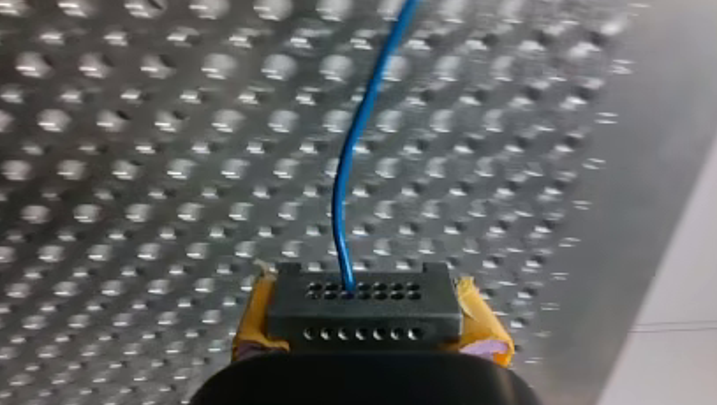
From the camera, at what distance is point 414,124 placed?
205 millimetres

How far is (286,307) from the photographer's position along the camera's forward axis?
113 millimetres

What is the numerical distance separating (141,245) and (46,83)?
7.4cm

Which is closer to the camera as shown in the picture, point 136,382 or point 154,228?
point 154,228

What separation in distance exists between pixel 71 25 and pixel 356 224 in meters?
0.127

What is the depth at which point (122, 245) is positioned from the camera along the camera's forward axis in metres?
0.225

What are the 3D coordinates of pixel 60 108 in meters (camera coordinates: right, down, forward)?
(-0.106, -0.033, 0.190)

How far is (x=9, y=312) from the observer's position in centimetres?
24.1

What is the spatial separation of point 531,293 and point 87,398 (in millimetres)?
238

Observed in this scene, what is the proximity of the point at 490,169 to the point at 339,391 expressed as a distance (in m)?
0.160

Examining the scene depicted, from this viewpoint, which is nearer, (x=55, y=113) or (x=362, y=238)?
(x=55, y=113)

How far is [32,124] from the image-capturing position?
0.192 metres

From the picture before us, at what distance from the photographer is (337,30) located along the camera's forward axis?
0.183 meters

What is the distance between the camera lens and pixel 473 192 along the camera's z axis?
22.4 cm

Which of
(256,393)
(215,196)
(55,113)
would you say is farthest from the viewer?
(215,196)

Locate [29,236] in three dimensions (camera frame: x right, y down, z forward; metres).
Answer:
(-0.136, 0.014, 0.219)

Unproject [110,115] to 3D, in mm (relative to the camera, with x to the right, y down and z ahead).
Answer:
(-90, -31, 193)

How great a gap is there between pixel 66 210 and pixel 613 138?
222 millimetres

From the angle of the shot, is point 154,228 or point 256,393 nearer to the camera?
point 256,393

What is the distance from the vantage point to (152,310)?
0.812 ft

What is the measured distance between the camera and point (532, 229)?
238 mm

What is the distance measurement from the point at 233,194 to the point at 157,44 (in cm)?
6.3

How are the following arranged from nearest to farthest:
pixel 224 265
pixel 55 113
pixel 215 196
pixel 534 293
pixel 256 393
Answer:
pixel 256 393
pixel 55 113
pixel 215 196
pixel 224 265
pixel 534 293
